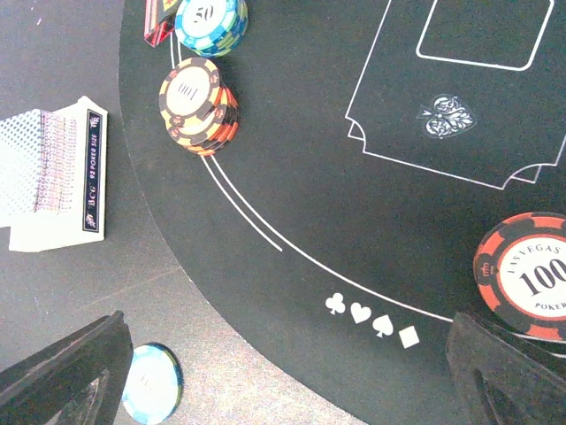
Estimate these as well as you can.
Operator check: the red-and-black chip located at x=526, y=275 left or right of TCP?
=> right
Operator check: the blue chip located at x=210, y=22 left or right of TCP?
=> left
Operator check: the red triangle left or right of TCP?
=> left
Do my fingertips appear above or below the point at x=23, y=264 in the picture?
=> below
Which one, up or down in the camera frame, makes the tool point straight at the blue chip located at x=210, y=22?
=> up
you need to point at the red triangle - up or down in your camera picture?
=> up
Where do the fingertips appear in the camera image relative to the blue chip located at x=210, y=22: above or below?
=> below
